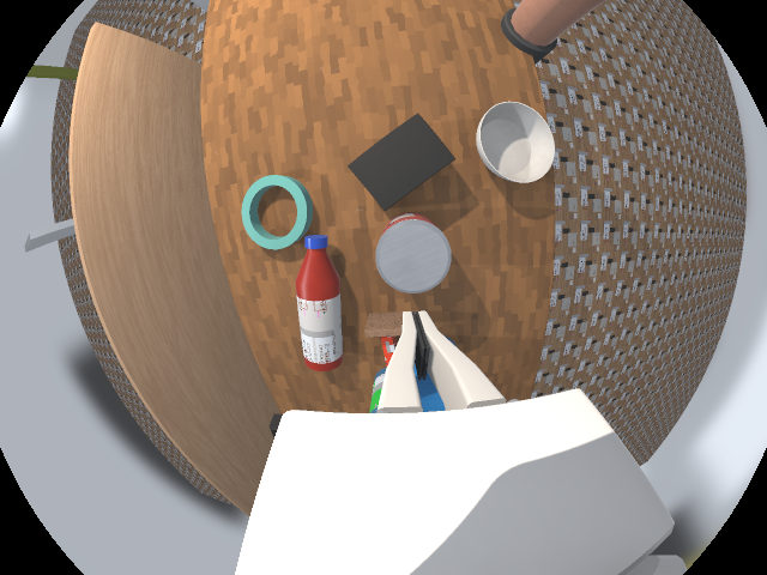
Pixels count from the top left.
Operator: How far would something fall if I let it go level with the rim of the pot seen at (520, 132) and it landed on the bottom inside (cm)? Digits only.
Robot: 4.5
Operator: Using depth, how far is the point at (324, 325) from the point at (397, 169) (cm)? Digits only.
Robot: 21.5
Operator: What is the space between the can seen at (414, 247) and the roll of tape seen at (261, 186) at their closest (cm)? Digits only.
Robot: 10.2
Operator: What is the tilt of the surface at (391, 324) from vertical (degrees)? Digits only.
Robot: 1
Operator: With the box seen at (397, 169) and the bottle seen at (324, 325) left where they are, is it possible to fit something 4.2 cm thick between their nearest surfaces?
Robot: Yep
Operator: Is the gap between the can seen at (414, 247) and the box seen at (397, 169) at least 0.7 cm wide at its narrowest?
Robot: Yep
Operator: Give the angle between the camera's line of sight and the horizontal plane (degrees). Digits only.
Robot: 69
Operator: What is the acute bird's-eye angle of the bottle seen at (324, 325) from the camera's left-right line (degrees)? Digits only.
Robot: 88
